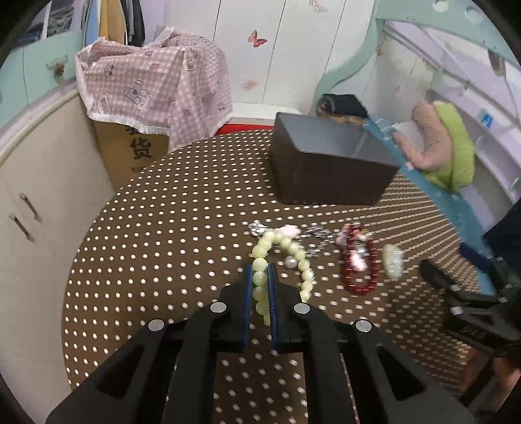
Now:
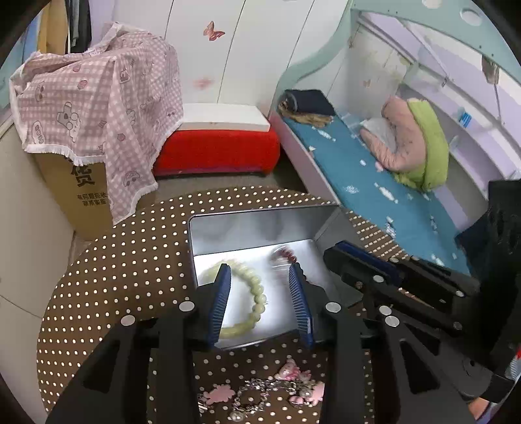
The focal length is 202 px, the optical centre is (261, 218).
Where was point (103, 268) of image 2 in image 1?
[196, 156]
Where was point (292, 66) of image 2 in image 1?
[328, 72]
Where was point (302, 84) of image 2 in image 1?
[338, 89]
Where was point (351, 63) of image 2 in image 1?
[381, 70]
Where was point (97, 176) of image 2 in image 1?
[156, 149]
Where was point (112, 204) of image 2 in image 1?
hidden
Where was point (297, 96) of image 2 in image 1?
[334, 99]
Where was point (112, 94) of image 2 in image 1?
[182, 77]
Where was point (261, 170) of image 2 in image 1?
hidden
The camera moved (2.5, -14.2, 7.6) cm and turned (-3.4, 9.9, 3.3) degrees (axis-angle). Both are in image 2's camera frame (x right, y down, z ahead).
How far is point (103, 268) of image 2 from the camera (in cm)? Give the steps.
Match in image 1: (196, 156)
Lens distortion: too large to triangulate
Estimated depth: about 15.2 cm
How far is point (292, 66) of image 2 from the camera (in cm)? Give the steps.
Match in image 1: (328, 72)
Lens distortion: too large to triangulate
Estimated depth: about 105.4 cm
